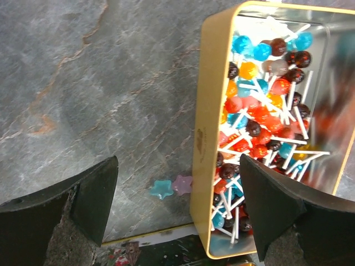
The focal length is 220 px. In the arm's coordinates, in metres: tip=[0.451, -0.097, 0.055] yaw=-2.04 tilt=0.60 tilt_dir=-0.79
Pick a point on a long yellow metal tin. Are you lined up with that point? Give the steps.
Long yellow metal tin: pixel (201, 139)
Going straight down, the gripper lands at: (168, 140)
Gap right in the image ≈ 0.024 m
Gap up in the image ≈ 0.006 m
Image right, in the arm's axes = (cos(yaw), sin(yaw)) = (cos(-2.04), sin(-2.04)) = (-0.452, -0.892)
Image up, in the arm's axes = (-sin(yaw), cos(yaw)) = (0.892, -0.452)
Move = gap right × image right + gap up × image up = 0.024 × (-0.452, -0.892) + 0.006 × (0.892, -0.452) = (-0.005, -0.024) m
Target = tip + move = (0.451, -0.097) + (-0.005, -0.024) = (0.446, -0.121) m
Distance to move = √((-0.005)² + (-0.024)²) = 0.025 m
Lined up (within 0.02 m)? 0.025 ≥ 0.02, so no
